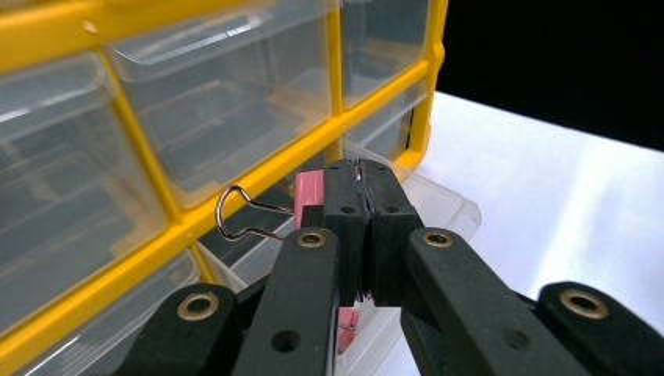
| depth margin the spot at pixel (400, 47) over the spot at pixel (39, 303) | 13.1cm |
| the spot at pixel (77, 224) z distance from camera | 12.6cm |
| greater camera distance (the spot at pixel (595, 112), the spot at pixel (24, 310)) | the spot at pixel (595, 112) |
| camera-to-spot at pixel (199, 260) distance | 17.4cm |
| the spot at pixel (570, 257) camera depth | 28.5cm |
